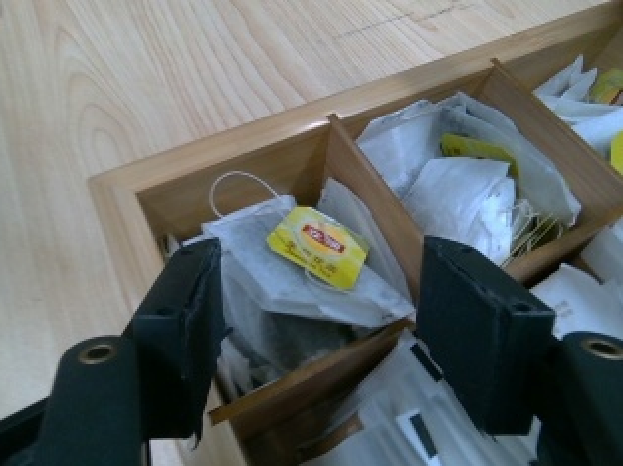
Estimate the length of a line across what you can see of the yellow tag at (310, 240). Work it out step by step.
True span ~ 2.9 cm
Edge pixels: (278, 221), (360, 270)
Apparent span = sqrt((360 - 278)**2 + (270 - 221)**2) = 96 px
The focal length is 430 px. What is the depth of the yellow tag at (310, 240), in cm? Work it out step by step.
Depth = focal length * true span / apparent span = 430 * 2.9 / 96 = 13.0 cm
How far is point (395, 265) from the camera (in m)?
0.132
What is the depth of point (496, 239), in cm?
12.9
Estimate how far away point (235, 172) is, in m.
0.140
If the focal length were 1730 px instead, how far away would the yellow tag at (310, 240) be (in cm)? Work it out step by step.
Depth = focal length * true span / apparent span = 1730 * 2.9 / 96 = 52.3 cm
